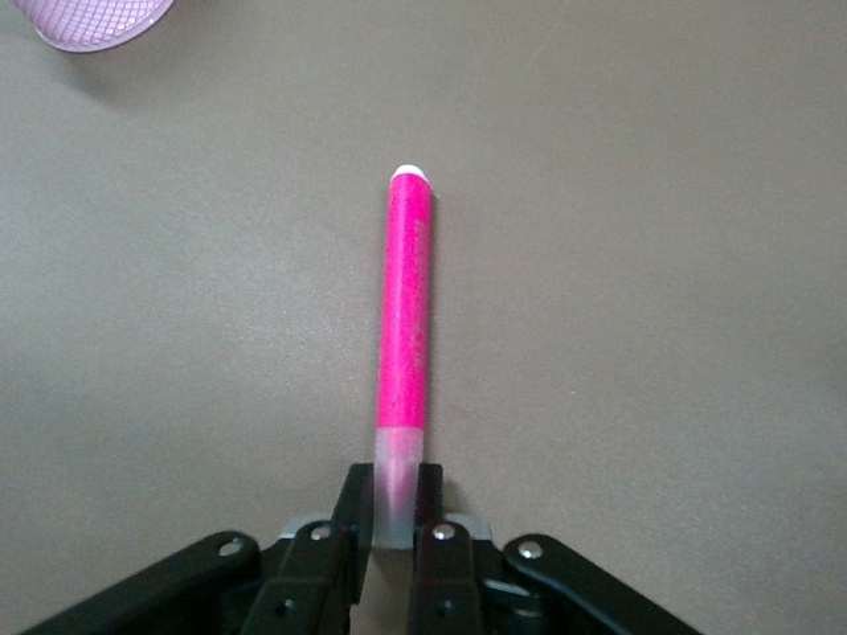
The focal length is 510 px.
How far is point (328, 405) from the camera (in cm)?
17.6
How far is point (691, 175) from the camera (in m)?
0.186
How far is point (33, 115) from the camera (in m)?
0.245
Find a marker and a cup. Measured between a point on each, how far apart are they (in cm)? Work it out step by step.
Marker: at (401, 389), depth ≈ 15.9 cm
Cup: at (72, 25), depth ≈ 24.3 cm
Gap across the image ≈ 22.9 cm
Depth gap = 24.3 − 15.9 = 8.4 cm
Distance = √(gap across the image² + depth gap²) = √(22.9² + 8.4²) = 24.4 cm
